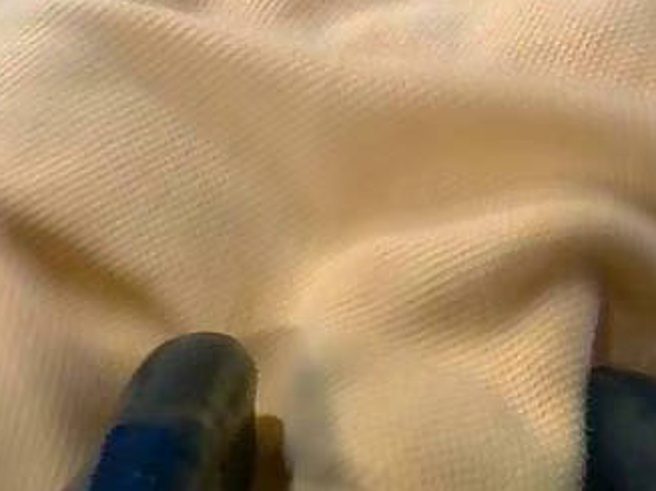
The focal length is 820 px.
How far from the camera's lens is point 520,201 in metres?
0.100

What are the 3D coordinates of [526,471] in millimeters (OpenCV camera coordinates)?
(21, 24, 85)

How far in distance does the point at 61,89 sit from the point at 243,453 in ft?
0.176

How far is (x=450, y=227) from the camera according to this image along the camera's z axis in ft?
0.331

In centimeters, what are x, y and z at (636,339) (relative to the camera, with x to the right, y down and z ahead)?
(4.1, 1.3, 10.5)

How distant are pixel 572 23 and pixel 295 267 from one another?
47 mm

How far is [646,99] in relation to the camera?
9.7 cm

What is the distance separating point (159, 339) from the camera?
0.109 m

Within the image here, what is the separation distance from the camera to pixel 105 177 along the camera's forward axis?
106 millimetres

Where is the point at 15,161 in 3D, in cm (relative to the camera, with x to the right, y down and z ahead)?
(-3.9, -1.0, 10.6)

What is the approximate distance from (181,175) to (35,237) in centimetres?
2.0

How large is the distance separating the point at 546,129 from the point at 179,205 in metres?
0.047

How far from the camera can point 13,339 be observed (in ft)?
0.316

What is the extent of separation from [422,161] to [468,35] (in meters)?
0.019

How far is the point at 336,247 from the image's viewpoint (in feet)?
0.364

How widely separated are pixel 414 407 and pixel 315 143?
3.8 cm

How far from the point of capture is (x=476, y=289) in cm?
9.4

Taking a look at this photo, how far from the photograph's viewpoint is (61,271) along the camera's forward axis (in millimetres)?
105
